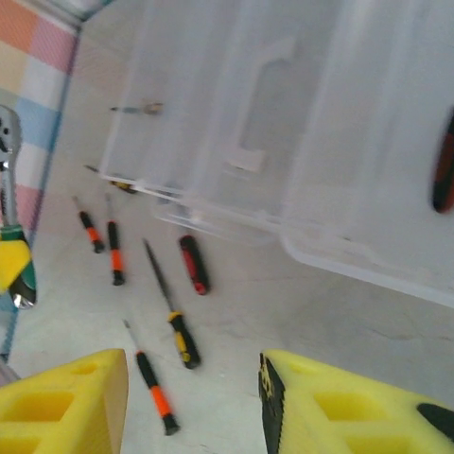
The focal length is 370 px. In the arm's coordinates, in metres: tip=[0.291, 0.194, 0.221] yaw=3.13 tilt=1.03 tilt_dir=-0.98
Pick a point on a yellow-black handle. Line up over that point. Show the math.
Yellow-black handle: pixel (185, 344)
Spot straight below the gripper: (419, 358)
Gap right in the image ≈ -0.200 m
Gap up in the image ≈ 0.014 m
Image right, in the arm's axes = (cos(yaw), sin(yaw)) = (cos(3.13), sin(3.13)) = (-1.000, 0.012)
Image up, in the arm's axes = (-sin(yaw), cos(yaw)) = (-0.012, -1.000)
Move = gap right × image right + gap up × image up = -0.200 × (-1.000, 0.012) + 0.014 × (-0.012, -1.000) = (0.200, -0.016) m
New position = tip + move = (0.291, 0.194) + (0.200, -0.016) = (0.491, 0.178) m
Length of the move = √(0.200² + (-0.016)²) = 0.201 m
Lined up to begin with (within 0.02 m)? 0.201 ≥ 0.02, so no
